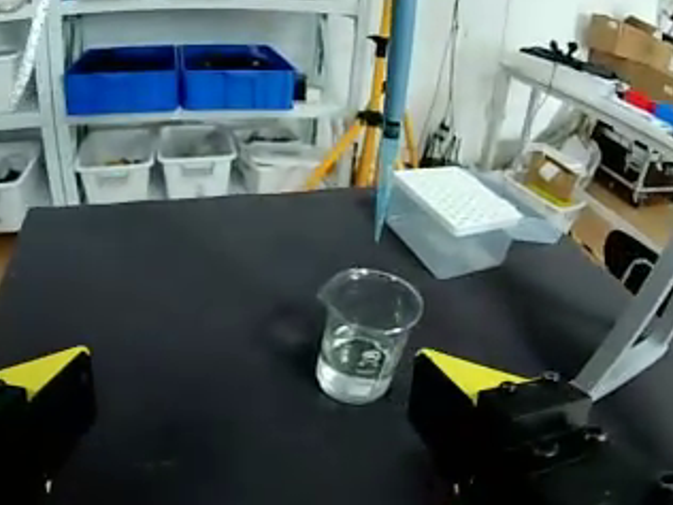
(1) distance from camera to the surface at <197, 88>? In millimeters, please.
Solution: 1421
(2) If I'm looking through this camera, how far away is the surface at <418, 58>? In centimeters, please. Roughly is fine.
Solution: 232
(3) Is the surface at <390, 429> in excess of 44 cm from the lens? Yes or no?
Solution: no
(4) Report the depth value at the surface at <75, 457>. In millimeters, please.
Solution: 236
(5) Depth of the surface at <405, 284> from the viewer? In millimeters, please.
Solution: 316
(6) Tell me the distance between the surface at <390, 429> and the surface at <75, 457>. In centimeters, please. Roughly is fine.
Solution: 22
